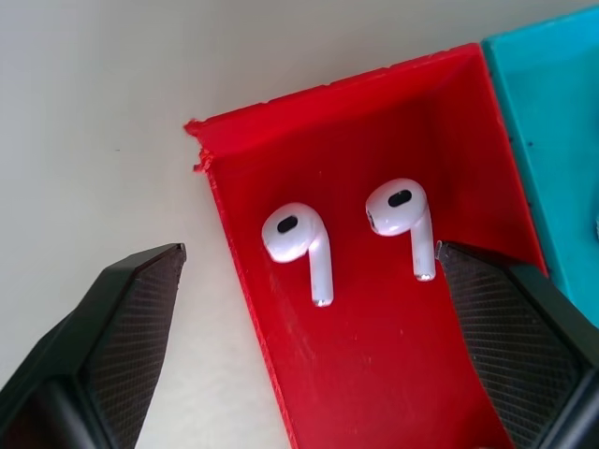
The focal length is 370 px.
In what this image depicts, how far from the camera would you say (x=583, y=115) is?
0.130 metres

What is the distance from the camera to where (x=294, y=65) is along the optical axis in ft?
0.427

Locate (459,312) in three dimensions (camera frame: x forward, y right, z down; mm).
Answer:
(92, 41, 22)

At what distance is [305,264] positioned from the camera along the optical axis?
12.7 centimetres

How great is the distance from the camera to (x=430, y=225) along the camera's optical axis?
0.384 feet

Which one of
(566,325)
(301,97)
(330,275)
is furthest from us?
(330,275)

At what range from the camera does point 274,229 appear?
115mm

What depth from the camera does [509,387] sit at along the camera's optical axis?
0.235 feet

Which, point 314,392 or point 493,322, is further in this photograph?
point 314,392

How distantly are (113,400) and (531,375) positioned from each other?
73 mm

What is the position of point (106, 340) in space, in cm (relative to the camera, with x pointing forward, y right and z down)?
(6.1, -3.1, 2.0)

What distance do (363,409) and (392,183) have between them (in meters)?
0.081

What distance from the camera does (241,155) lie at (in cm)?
12.6

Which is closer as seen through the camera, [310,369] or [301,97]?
[301,97]

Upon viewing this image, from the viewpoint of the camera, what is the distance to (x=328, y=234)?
128mm

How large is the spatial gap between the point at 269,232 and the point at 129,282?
0.052 meters

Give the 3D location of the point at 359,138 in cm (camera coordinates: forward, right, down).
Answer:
(12.9, 2.3, -3.0)

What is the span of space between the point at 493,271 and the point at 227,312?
0.280ft

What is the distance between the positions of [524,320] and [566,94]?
0.104 metres

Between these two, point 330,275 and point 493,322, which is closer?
point 493,322

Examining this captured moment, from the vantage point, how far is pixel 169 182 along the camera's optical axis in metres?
0.124

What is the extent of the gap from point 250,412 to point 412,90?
12.0 cm

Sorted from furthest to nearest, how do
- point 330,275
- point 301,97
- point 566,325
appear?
point 330,275, point 301,97, point 566,325
